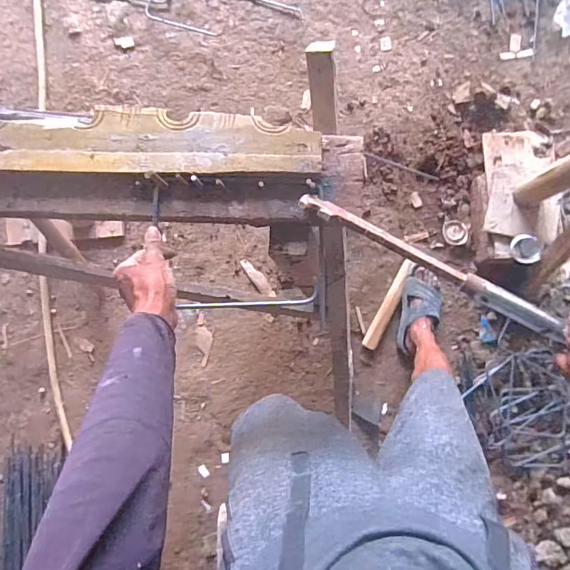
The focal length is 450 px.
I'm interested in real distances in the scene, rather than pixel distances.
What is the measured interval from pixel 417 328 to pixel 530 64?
0.949 meters

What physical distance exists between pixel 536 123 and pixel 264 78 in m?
0.877

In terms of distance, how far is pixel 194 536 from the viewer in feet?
4.630

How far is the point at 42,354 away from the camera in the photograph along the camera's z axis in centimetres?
149.3

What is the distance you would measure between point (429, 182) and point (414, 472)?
0.999 metres

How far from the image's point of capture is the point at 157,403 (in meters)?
0.441

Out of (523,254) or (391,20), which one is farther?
(391,20)

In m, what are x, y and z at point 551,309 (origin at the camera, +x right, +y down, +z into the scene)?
(0.841, 0.077, 1.378)

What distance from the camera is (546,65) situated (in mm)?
1398

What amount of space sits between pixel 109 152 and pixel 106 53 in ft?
3.416

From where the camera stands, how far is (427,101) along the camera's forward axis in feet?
4.502

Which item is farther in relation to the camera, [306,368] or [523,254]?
[306,368]

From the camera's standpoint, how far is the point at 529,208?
1.218 m

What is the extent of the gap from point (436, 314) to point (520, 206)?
1.268 feet

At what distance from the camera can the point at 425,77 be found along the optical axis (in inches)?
54.34

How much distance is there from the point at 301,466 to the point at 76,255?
0.869 meters

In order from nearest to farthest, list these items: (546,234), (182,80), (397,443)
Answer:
(397,443) < (546,234) < (182,80)

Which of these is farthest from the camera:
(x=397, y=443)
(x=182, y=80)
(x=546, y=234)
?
(x=182, y=80)

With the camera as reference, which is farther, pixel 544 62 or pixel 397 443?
pixel 544 62

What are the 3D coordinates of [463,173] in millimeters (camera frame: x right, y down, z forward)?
(556, -348, 1353)

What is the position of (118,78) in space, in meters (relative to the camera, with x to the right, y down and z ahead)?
(-0.526, -0.654, 1.403)

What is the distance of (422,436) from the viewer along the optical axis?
2.295 feet

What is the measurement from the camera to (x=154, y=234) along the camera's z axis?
0.590m
